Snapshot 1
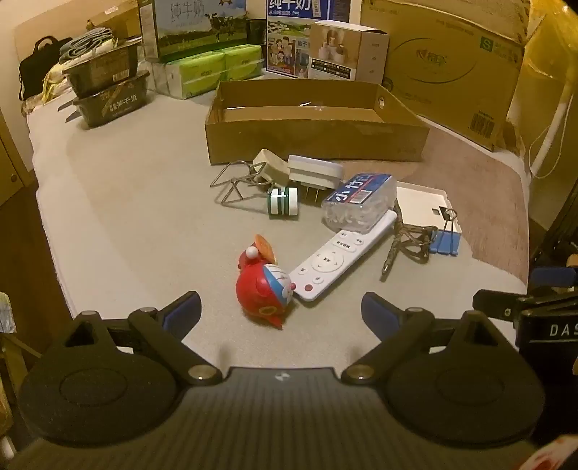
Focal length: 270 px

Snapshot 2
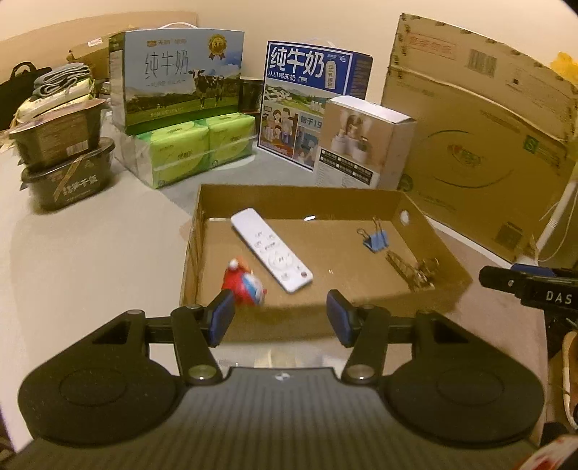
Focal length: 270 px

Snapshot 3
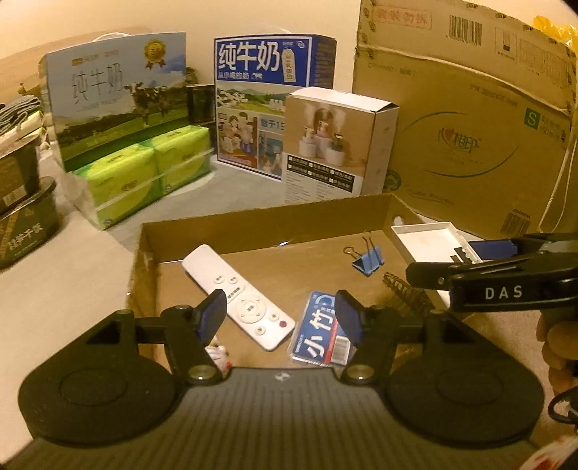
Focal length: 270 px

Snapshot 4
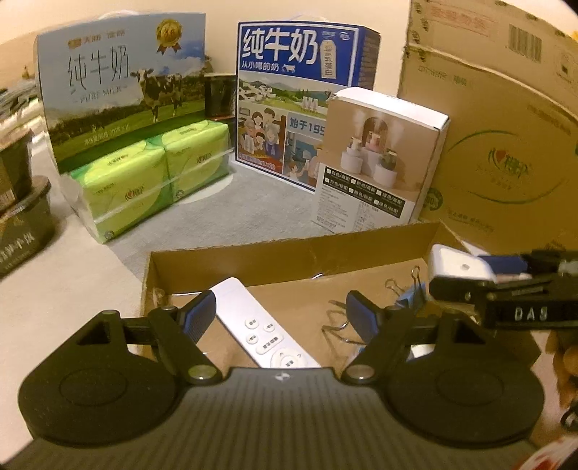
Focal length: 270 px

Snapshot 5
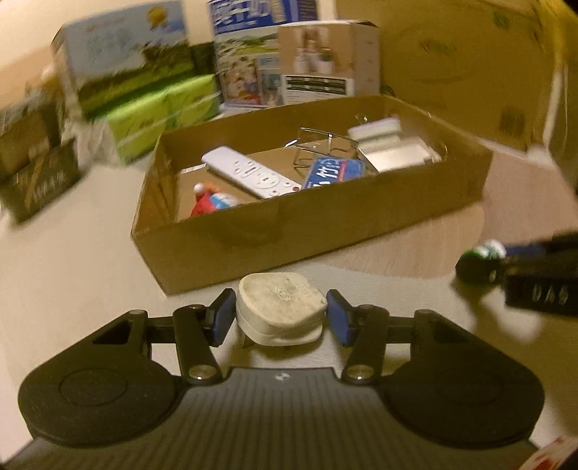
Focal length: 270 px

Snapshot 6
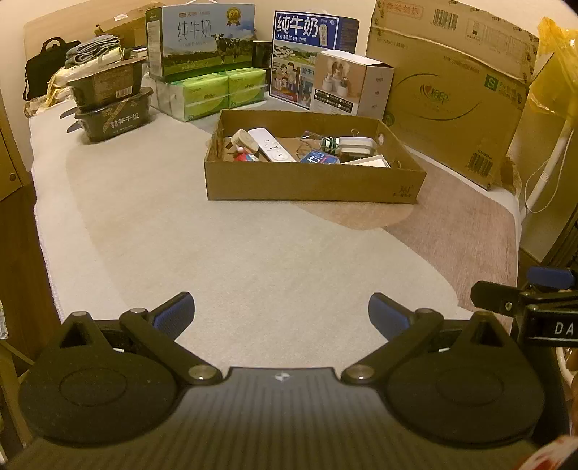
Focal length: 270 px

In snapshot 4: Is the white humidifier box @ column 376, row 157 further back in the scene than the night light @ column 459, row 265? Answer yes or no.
Yes
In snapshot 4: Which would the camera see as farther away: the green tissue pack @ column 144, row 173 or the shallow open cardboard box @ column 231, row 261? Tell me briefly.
Farther: the green tissue pack
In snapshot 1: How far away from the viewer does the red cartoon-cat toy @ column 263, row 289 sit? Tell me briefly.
Close to 194mm.
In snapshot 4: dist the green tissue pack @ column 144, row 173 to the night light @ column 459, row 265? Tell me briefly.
Best guess: 365mm.
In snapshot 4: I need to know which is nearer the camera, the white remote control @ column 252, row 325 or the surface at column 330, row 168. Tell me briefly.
It looks like the white remote control @ column 252, row 325 is nearer.
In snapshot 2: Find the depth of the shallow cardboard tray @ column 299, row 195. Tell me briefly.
Around 402mm.
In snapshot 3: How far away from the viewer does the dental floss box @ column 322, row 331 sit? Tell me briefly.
215mm, roughly.
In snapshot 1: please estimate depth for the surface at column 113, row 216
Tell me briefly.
Roughly 297mm.
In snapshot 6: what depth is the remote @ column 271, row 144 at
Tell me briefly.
Somewhere near 475mm.
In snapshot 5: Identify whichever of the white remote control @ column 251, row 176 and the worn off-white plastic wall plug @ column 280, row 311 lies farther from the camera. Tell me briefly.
The white remote control, by depth.
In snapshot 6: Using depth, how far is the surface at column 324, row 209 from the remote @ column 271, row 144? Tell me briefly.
Approximately 176mm.
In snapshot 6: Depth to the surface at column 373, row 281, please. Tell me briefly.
300mm.
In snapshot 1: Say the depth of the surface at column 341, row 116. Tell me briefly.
Around 494mm.
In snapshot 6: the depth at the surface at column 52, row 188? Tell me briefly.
Around 374mm.
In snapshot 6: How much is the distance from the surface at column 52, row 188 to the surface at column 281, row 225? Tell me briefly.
They're about 448mm apart.
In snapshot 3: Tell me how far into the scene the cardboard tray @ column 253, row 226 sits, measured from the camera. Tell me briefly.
The depth is 321mm.
